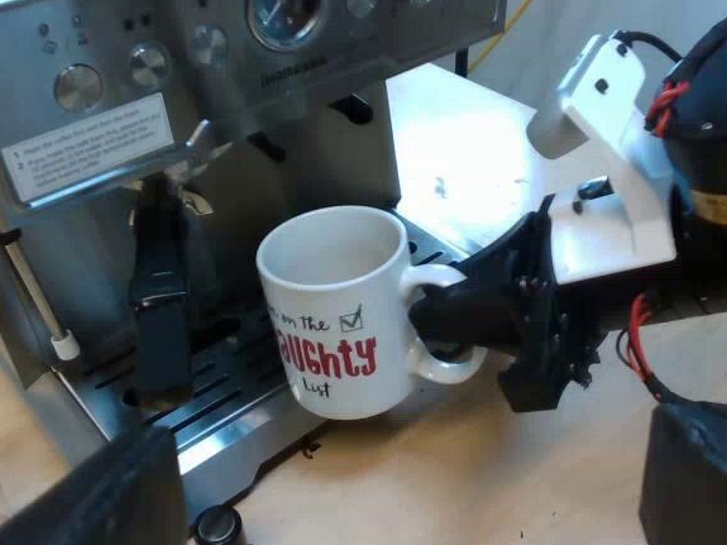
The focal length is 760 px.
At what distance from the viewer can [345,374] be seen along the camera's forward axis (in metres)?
0.410

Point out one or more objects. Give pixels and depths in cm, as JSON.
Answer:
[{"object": "white mug", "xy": [331, 310], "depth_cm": 38.3}]

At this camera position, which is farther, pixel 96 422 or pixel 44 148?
pixel 96 422

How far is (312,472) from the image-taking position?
489 millimetres

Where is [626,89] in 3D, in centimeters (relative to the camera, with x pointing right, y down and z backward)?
(11.1, -7.7, -32.4)

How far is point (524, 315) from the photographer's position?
1.109 feet

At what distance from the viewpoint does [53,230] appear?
433 mm

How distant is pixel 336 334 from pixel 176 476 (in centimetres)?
27.4

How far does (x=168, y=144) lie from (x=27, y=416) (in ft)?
0.930

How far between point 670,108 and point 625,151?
0.030 m

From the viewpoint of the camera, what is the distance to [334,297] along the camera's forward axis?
378 millimetres

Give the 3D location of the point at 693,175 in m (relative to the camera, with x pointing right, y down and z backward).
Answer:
(0.119, -0.035, -0.276)

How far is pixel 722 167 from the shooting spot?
0.264m

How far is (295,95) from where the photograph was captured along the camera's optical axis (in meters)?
0.381

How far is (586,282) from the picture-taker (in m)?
0.330

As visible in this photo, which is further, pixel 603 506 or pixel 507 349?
pixel 603 506

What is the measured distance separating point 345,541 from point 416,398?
0.395 ft

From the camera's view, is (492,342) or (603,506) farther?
(603,506)
